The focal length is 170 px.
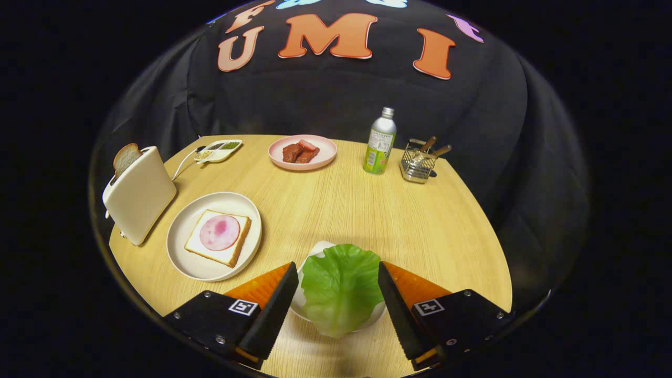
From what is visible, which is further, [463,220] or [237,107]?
[237,107]

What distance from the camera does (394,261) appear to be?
0.26m

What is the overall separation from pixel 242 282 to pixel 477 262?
1.426 ft

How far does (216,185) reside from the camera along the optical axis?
0.35m

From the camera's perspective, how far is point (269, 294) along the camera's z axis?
0.282ft

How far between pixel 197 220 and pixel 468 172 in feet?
3.33

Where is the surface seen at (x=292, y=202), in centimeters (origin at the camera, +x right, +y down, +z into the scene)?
(-9.9, 1.5, 34.5)

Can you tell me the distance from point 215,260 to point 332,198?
267mm

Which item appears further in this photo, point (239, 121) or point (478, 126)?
point (239, 121)

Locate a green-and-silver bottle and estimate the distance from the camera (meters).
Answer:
(380, 144), 0.389 meters

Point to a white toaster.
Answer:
[140, 197]

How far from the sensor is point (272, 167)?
44.1cm

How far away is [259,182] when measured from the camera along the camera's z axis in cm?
38.4

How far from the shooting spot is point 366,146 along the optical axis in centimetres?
59.0

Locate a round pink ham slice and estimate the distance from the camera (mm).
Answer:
[219, 232], 224 mm

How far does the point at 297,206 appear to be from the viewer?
337 millimetres

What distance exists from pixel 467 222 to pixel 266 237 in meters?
0.45

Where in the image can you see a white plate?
[181,247]

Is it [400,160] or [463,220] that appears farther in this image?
[400,160]

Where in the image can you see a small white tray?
(318,251)

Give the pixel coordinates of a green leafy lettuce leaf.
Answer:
(340, 286)

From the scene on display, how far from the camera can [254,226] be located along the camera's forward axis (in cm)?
26.3

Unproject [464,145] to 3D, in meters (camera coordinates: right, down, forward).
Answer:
(0.546, -0.254, 0.585)
